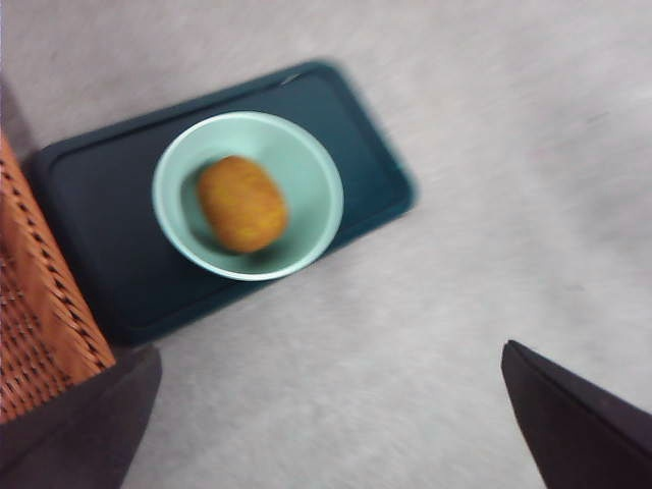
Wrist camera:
How close are the fingertips to the teal bowl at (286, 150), distance-wise (cm)?
25.3

what's the forward distance to the brown wicker basket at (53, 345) from the fingertips along the gripper's axis
(in cm)
14.7

For alignment with the brown wicker basket, would you move the gripper left or right?
left

